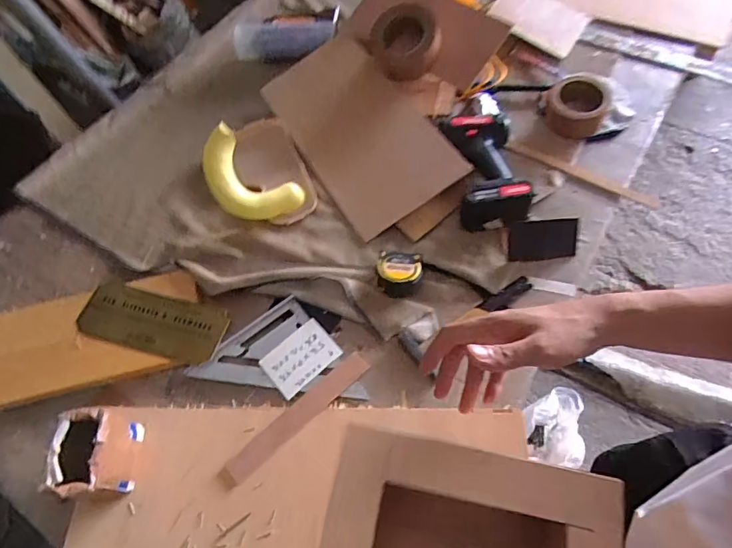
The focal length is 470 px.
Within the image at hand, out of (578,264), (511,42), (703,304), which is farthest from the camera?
(511,42)

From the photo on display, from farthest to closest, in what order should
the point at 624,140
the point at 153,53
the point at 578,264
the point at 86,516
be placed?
the point at 153,53 > the point at 624,140 > the point at 578,264 > the point at 86,516

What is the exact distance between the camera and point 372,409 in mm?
603

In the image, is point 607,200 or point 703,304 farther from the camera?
point 607,200

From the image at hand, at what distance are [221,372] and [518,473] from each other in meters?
0.428

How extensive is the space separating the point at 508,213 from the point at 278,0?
774 mm

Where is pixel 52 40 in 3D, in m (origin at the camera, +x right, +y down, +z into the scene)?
(-0.866, -0.646, 1.293)

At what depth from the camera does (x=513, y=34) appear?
0.892 meters

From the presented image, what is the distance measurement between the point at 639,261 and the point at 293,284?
4.363 ft

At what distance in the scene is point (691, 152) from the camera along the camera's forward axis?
69.53 inches

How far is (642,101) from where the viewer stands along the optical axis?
835 millimetres

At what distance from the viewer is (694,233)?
1.585m

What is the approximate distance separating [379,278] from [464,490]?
0.368m

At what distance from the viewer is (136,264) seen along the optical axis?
29.31 inches

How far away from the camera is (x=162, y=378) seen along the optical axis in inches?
25.69

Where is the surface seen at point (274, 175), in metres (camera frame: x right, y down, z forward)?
(-0.155, -0.167, 0.792)

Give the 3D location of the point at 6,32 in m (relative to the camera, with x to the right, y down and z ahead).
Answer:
(-0.938, -0.631, 1.224)

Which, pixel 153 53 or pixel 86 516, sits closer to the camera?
pixel 86 516

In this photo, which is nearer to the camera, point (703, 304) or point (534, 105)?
point (703, 304)

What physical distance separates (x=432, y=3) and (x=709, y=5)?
70.7 centimetres

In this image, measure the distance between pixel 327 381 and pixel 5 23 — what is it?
133.8 centimetres

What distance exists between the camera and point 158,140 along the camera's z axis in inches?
37.34

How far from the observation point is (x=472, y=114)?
0.824 metres
